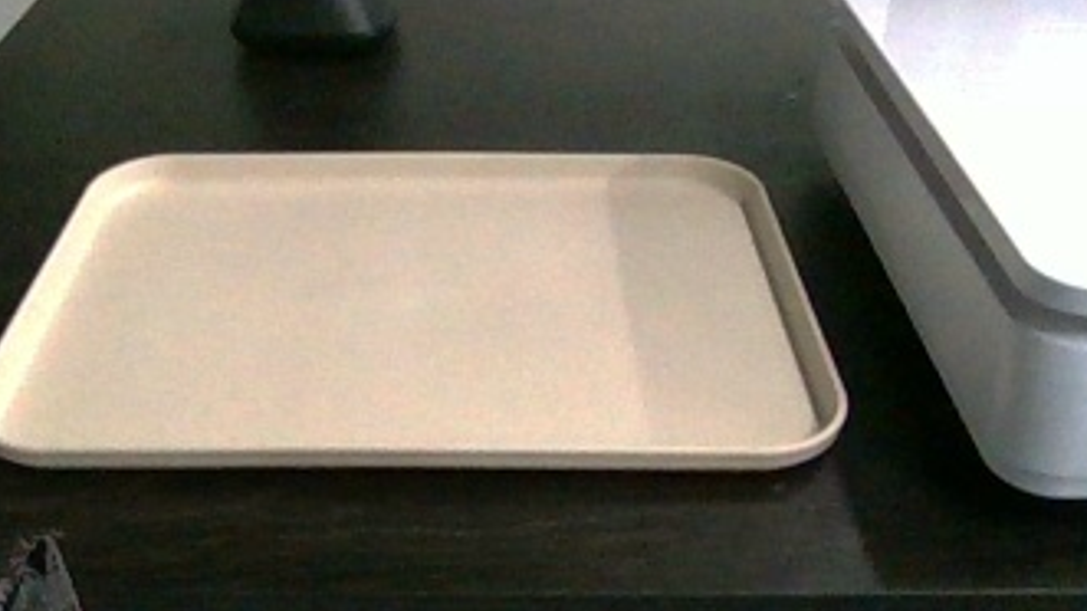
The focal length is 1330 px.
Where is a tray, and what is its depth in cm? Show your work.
Pixel: (362, 307)
Edge pixels: (18, 312), (809, 312)
Apparent size = 809 - 18 = 791 px
Real size ~ 30.0 cm
Depth = focal length * real size / apparent size = 1330 * 30.0 / 791 = 50.4 cm
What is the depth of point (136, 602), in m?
0.396
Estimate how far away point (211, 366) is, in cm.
49.2
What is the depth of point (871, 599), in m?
0.390
